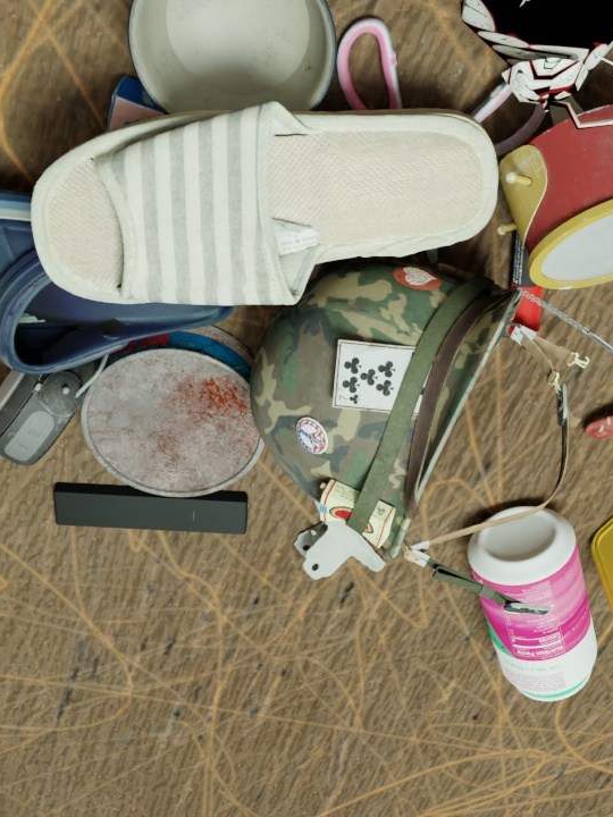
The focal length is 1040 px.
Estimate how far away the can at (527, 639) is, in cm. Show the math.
Opposite edges: (514, 520), (565, 698)
Physical span across the view ≈ 15.7 cm
Span in the image = √((565 - 514)² + (698 - 520)²) = 185 px
Depth = focal length × physical span / span in the image = 1040 × 15.7 / 185 = 88.3 cm
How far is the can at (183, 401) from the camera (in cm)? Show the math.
Opposite edges: (80, 416), (253, 416)
Physical span across the view ≈ 12.7 cm
Span in the image = 253 - 80 = 173 px
Depth = focal length × physical span / span in the image = 1040 × 12.7 / 173 = 76.3 cm
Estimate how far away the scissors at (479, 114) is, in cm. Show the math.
Opposite edges: (337, 49), (523, 142)
Physical span across the view ≈ 13.5 cm
Span in the image = √((523 - 337)² + (142 - 49)²) = 208 px
Depth = focal length × physical span / span in the image = 1040 × 13.5 / 208 = 67.5 cm
